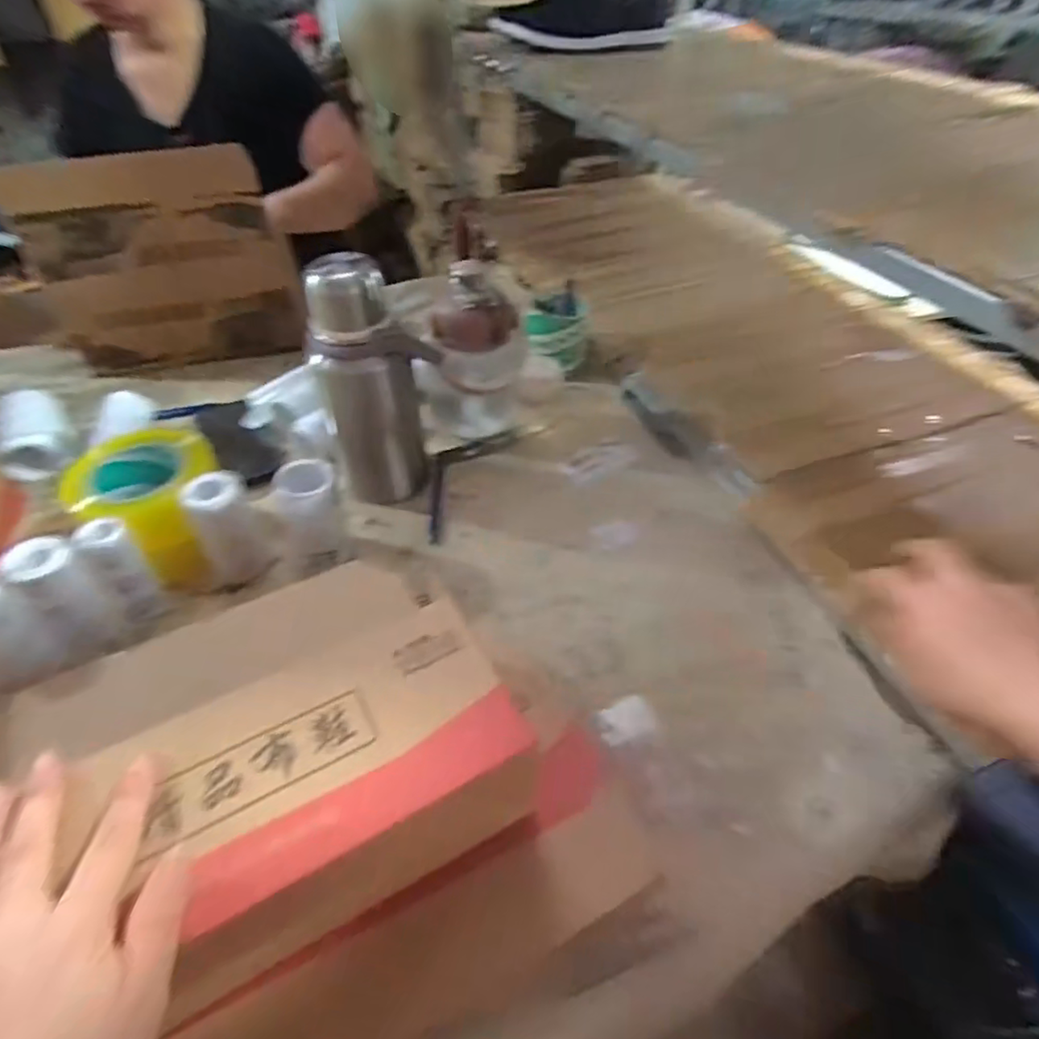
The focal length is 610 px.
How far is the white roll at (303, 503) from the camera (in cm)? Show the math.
Edges: (308, 459), (308, 559)
Real size across the line of sight ≈ 9.3 cm
Apparent size = 559 - 459 = 100 px
Depth = focal length * real size / apparent size = 610 * 9.3 / 100 = 56.7 cm
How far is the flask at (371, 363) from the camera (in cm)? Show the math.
Edges: (334, 252), (411, 499)
Real size across the line of sight ≈ 25.5 cm
Apparent size = sqrt((411 - 334)^2 + (499 - 252)^2) = 259 px
Depth = focal length * real size / apparent size = 610 * 25.5 / 259 = 60.1 cm
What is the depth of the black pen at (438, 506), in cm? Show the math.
Edges: (438, 457), (435, 546)
Real size across the line of sight ≈ 9.5 cm
Apparent size = sqrt((438 - 435)^2 + (546 - 457)^2) = 89 px
Depth = focal length * real size / apparent size = 610 * 9.5 / 89 = 65.1 cm
